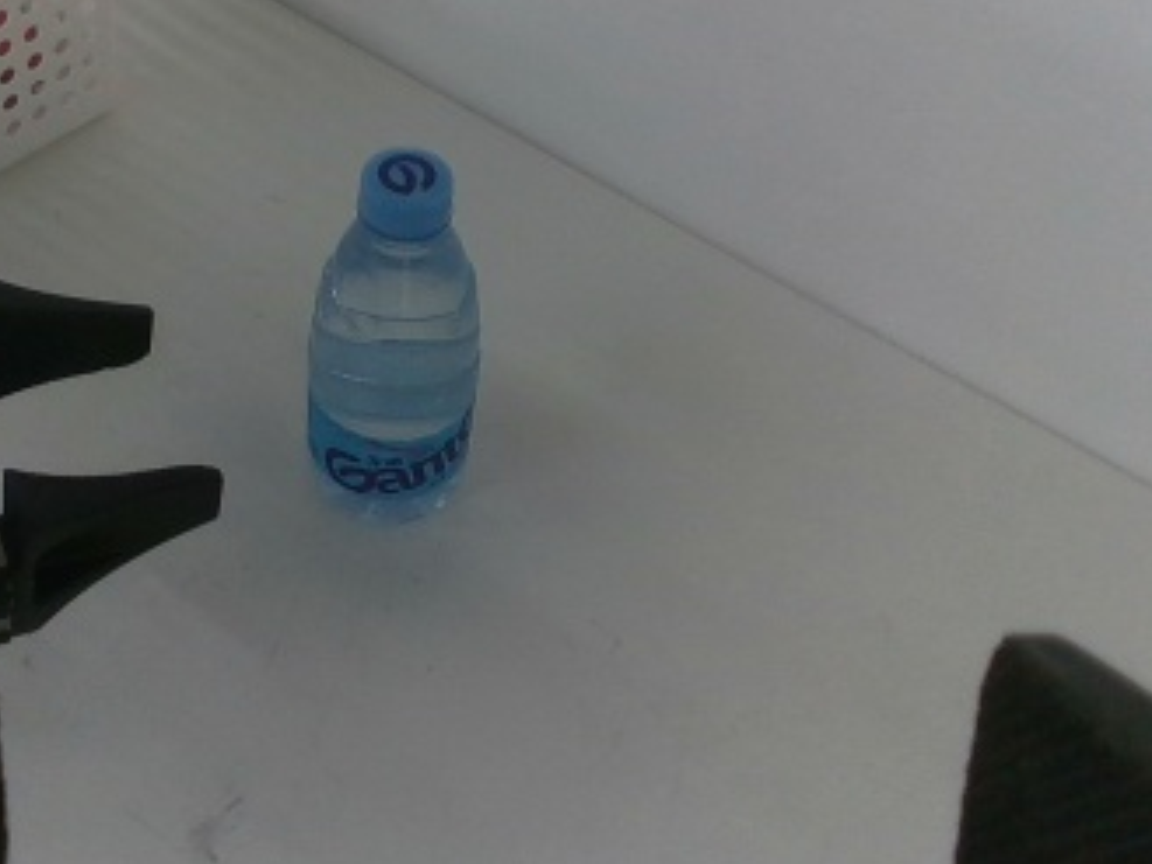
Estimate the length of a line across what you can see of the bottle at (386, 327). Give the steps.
Real size: about 6.0 cm
Edge pixels: (313, 327), (481, 327)
Apparent size = 481 - 313 = 168 px
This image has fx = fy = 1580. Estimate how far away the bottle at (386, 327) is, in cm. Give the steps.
Depth = focal length * real size / apparent size = 1580 * 6.0 / 168 = 56.4 cm
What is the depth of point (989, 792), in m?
0.114
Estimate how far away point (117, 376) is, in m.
0.668
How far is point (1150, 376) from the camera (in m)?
0.634
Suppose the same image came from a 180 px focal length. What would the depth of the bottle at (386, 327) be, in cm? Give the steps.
Depth = focal length * real size / apparent size = 180 * 6.0 / 168 = 6.4 cm
